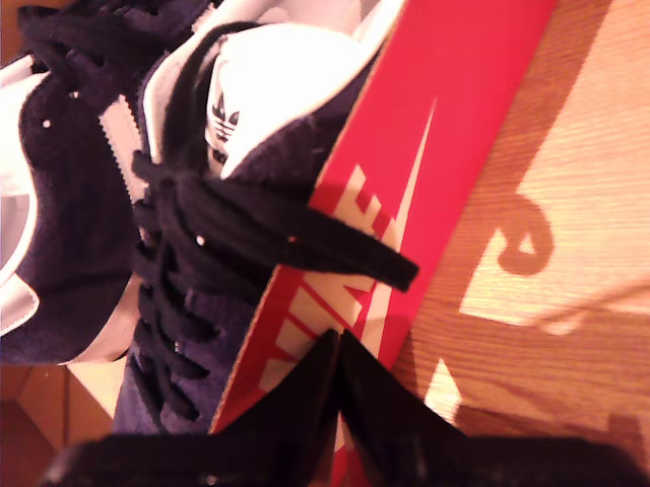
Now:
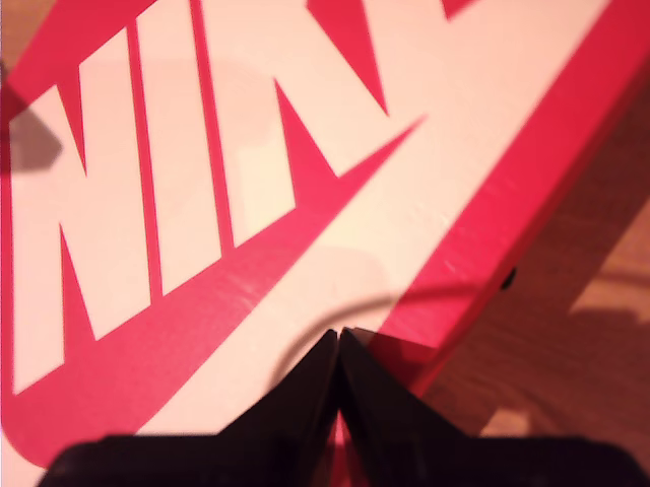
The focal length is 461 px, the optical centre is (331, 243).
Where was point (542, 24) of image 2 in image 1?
out of view
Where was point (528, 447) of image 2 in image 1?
on the gripper
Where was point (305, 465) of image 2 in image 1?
on the gripper
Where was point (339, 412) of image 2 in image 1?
on the gripper
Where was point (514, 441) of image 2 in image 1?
on the gripper
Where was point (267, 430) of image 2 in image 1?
on the gripper
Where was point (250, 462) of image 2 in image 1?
on the gripper
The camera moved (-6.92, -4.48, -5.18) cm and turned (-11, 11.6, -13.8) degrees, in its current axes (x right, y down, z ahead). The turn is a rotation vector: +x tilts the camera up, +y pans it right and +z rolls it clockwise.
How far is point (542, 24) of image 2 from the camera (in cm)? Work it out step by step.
In image 1: out of view, so can't triangulate
Depth ≈ 13.8 cm
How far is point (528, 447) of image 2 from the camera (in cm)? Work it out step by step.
In image 1: it moves with the camera, so can't triangulate
Depth ≈ 5.5 cm
